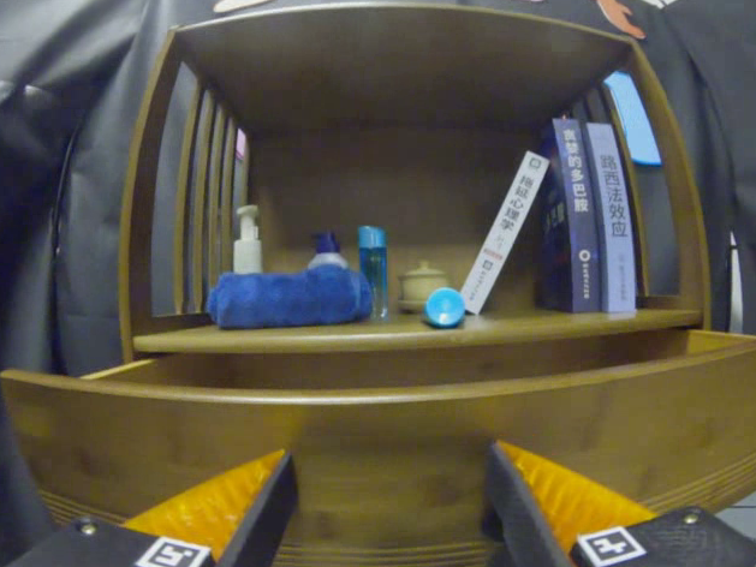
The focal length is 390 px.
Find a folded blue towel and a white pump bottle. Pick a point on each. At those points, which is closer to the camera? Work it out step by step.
Folded blue towel: pixel (287, 298), depth ≈ 38.7 cm
White pump bottle: pixel (246, 242), depth ≈ 53.8 cm
Compare the depths: 38.7 < 53.8
Closer to the camera: folded blue towel
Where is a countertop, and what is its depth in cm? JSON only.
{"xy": [571, 323], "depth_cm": 31.8}
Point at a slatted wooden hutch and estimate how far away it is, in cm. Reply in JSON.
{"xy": [186, 197], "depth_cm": 38.8}
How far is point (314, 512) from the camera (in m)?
0.149
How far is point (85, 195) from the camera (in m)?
0.537
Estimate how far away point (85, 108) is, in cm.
50.2
